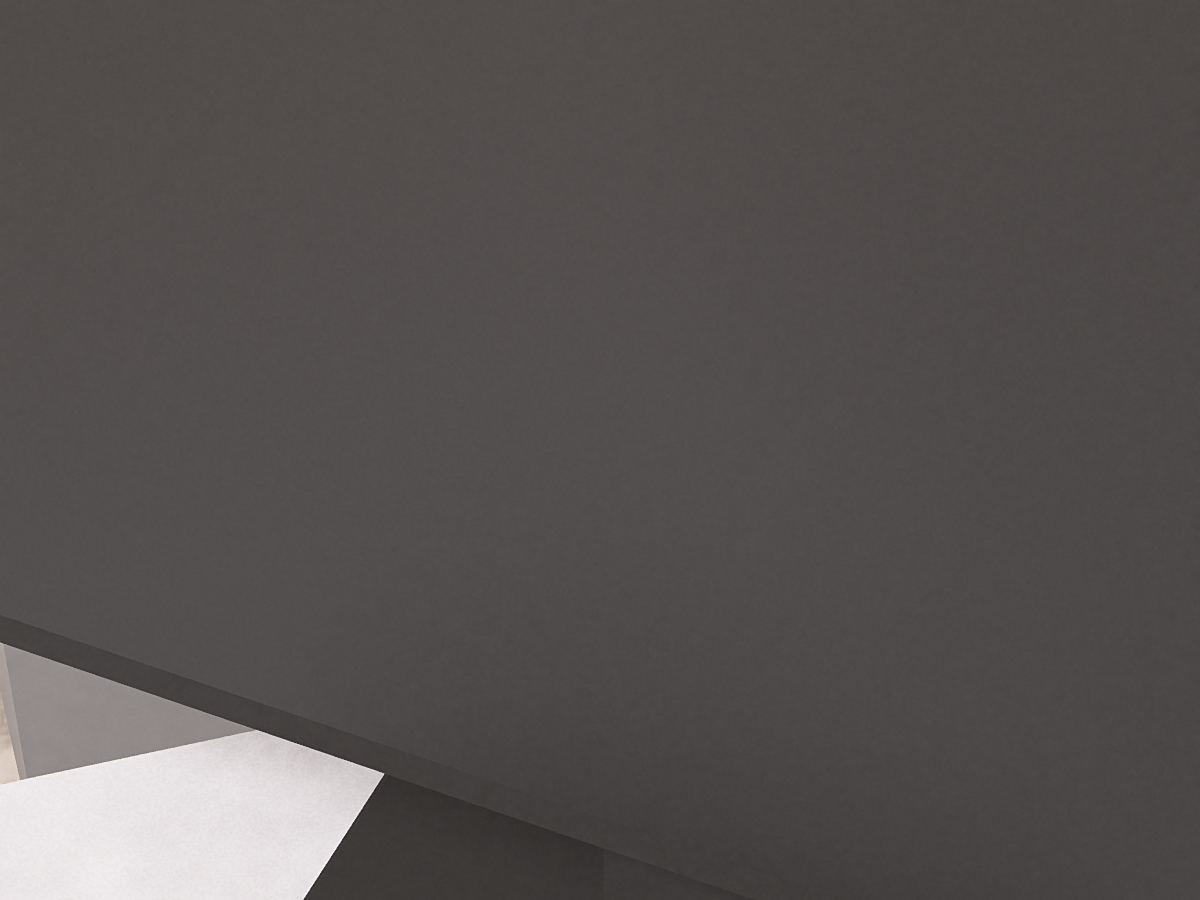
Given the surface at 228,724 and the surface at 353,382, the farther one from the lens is the surface at 228,724.
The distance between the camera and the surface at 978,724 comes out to 72.3 centimetres.
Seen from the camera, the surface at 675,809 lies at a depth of 78.4 centimetres.
